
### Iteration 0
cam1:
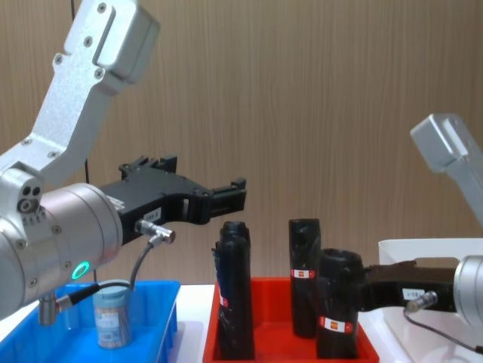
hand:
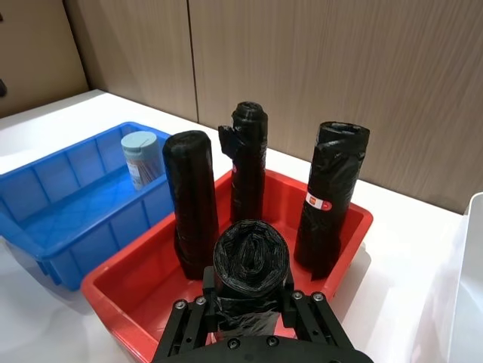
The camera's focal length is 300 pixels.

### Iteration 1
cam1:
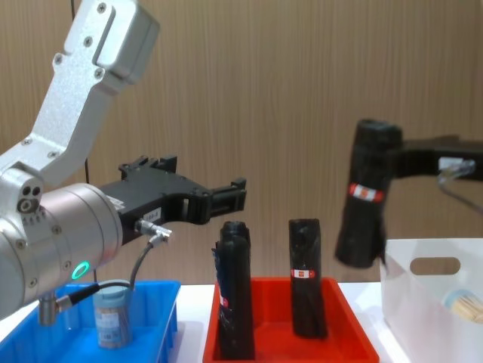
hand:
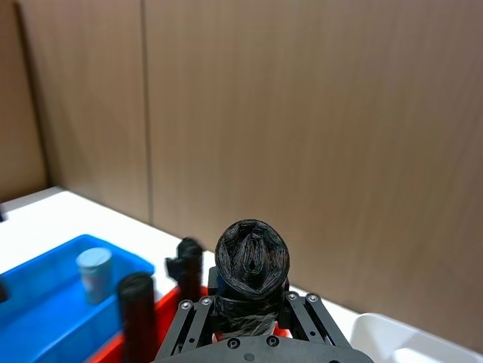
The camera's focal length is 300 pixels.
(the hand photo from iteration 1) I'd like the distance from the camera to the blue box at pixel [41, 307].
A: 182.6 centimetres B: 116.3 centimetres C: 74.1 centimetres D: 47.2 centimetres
D
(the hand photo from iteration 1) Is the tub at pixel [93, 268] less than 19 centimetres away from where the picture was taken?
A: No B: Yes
A
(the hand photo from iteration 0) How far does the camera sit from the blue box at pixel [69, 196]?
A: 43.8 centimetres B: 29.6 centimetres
A
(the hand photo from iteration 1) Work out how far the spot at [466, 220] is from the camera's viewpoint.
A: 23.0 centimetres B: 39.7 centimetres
B
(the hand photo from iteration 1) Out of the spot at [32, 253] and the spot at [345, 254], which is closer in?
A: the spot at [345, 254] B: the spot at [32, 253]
A
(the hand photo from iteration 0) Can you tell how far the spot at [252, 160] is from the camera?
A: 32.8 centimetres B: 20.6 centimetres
A
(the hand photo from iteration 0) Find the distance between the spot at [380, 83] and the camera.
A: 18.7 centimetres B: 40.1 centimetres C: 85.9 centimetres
B
